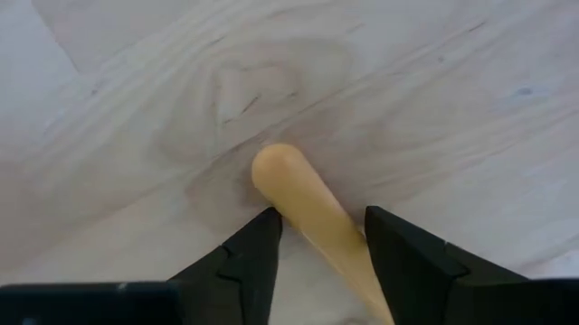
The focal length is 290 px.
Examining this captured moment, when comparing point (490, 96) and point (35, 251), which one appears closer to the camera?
point (490, 96)

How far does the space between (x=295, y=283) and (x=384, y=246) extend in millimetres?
47

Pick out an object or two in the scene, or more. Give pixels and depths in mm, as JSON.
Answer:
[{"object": "pale-grained bench", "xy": [434, 99], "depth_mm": 98}, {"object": "smooth rounded wooden handle", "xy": [303, 199], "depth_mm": 104}]

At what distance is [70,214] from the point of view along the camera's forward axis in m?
0.114

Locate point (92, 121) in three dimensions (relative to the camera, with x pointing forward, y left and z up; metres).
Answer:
(0.104, 0.071, 0.016)

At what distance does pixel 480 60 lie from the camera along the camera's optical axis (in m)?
0.094

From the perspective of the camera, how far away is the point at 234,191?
10.9 cm

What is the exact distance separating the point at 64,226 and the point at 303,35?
11.7 centimetres

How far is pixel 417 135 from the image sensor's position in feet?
0.332

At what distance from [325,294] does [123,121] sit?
10.2 centimetres

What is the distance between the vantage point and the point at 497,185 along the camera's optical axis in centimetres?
10.5

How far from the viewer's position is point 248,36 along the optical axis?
9.4 centimetres

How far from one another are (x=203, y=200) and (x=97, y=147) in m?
0.043

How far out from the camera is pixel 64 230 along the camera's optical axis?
11.6cm

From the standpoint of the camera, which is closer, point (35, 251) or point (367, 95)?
point (367, 95)

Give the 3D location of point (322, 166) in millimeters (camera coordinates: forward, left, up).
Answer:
(105, -11, 0)

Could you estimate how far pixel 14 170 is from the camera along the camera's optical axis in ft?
0.361
